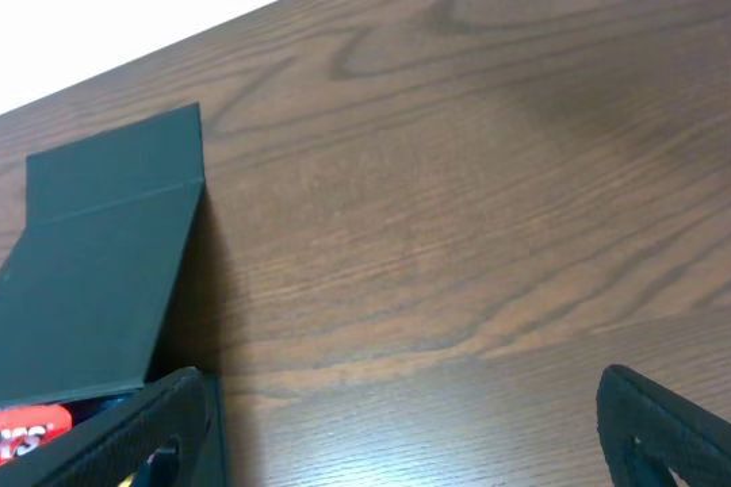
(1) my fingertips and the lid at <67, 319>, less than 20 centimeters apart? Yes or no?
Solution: No
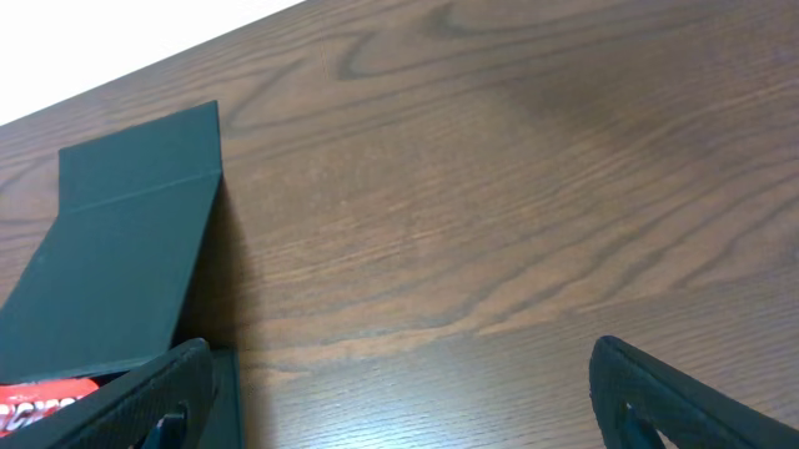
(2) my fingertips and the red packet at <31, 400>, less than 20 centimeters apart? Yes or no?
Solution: No
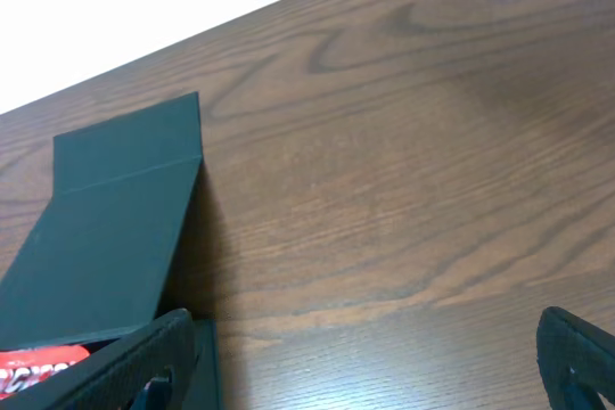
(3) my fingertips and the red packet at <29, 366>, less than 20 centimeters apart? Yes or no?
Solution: No
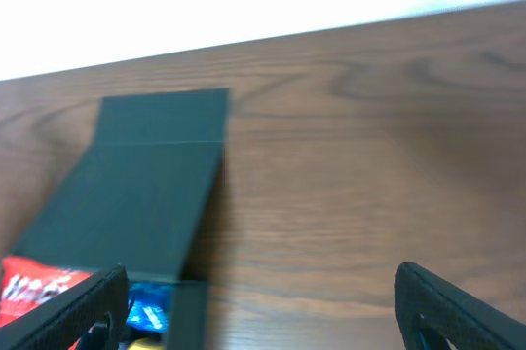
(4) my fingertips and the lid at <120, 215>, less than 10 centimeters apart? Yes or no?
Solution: No
